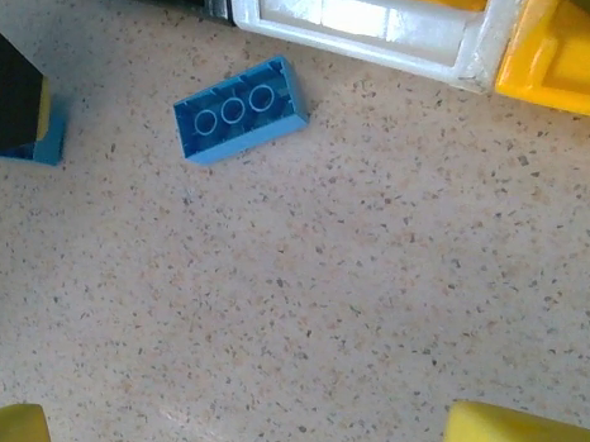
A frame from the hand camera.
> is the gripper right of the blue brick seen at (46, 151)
yes
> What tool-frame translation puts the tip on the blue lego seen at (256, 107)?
right 0.7 cm, then up 2.5 cm, then forward 18.0 cm
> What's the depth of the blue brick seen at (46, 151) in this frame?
31.2 cm
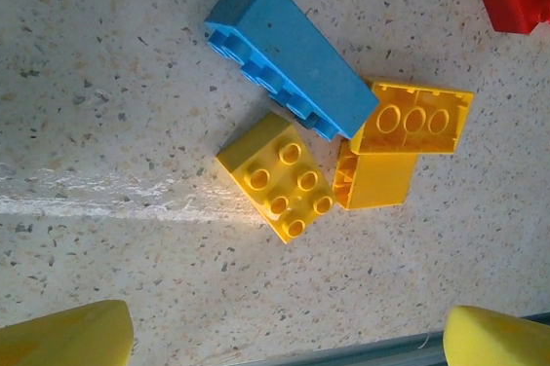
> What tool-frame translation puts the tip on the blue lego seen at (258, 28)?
left 0.9 cm, then up 6.3 cm, then forward 5.7 cm
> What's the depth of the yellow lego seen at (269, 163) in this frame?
15.1 cm
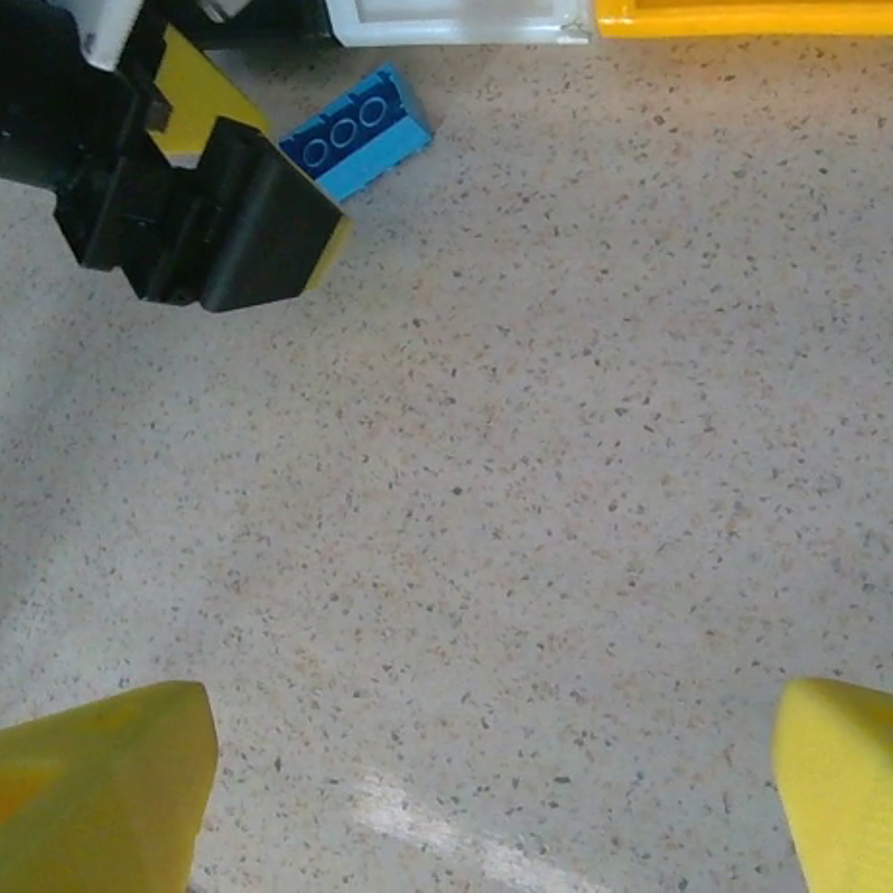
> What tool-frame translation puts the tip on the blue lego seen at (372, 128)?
left 4.9 cm, then up 4.8 cm, then forward 27.8 cm
